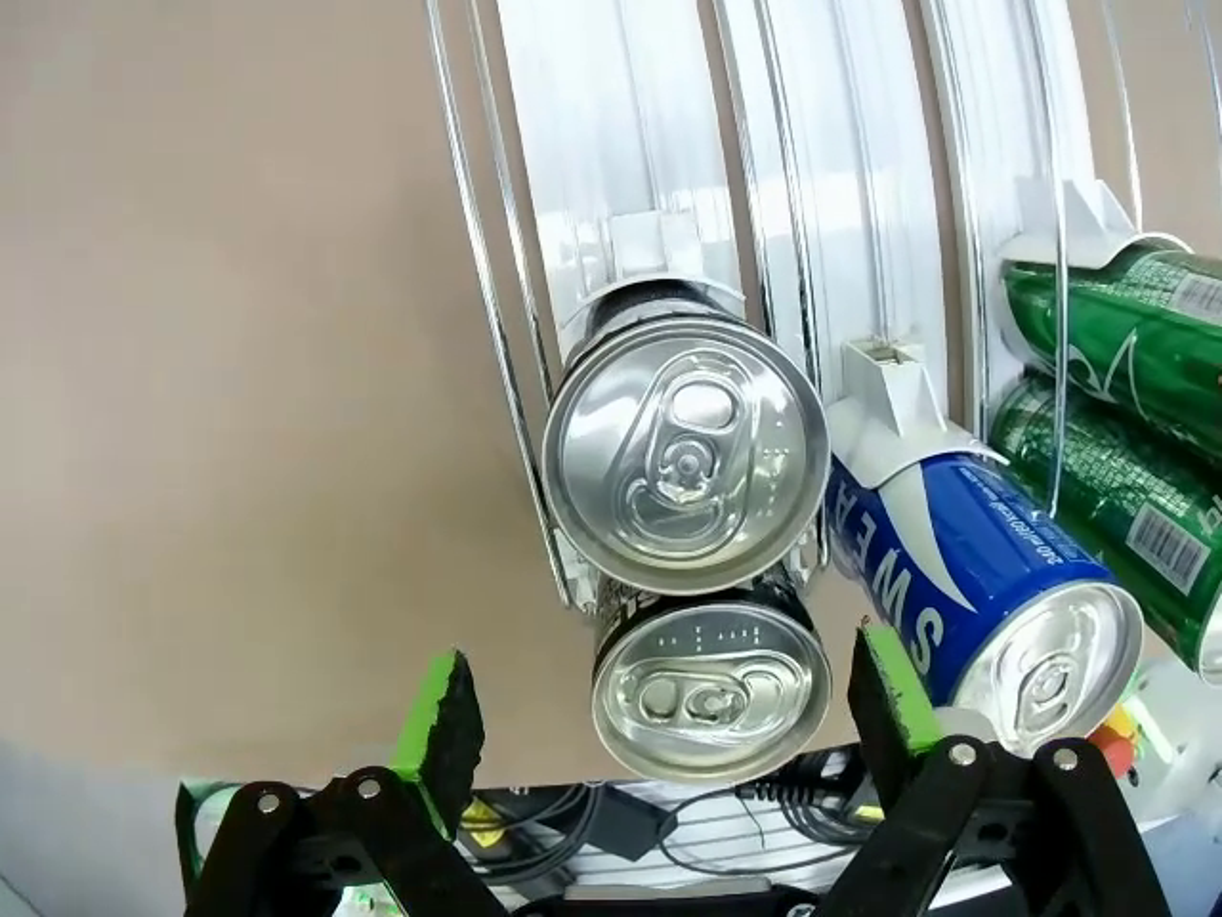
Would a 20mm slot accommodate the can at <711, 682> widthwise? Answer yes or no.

no

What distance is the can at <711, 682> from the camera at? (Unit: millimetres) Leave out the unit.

138

